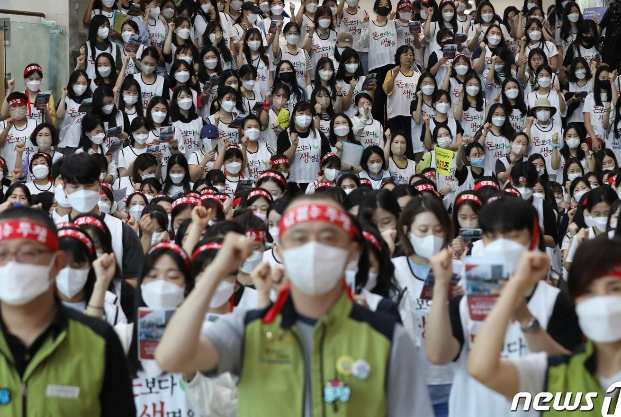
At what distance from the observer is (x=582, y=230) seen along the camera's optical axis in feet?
42.3

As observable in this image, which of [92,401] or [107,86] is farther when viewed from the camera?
[107,86]

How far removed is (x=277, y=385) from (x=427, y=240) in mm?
4410

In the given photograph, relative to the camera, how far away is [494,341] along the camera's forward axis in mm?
5425

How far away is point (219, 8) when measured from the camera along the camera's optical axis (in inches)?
1270

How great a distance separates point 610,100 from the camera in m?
27.6

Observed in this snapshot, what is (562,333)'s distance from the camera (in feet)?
23.5

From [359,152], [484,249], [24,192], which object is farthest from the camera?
[359,152]

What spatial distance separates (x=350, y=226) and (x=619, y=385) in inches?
40.2

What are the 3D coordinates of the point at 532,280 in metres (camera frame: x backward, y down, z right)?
(-5.50, 0.22, 0.68)

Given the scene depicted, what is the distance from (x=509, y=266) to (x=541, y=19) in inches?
1008

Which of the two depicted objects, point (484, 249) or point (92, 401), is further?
point (484, 249)

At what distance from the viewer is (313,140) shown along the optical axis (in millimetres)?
23967

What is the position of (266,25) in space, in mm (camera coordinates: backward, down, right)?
(-30793, -3135, -747)

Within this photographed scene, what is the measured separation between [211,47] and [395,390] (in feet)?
72.3

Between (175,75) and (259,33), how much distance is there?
8.70 ft

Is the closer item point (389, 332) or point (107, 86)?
point (389, 332)

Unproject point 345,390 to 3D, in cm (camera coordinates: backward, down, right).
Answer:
(-547, 55, 11)

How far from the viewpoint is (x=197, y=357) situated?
535 centimetres

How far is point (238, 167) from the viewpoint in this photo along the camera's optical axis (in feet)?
72.5

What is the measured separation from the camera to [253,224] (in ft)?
40.2

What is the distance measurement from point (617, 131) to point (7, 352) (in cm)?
2198

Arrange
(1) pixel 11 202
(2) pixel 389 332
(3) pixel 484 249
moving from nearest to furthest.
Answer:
(2) pixel 389 332, (3) pixel 484 249, (1) pixel 11 202
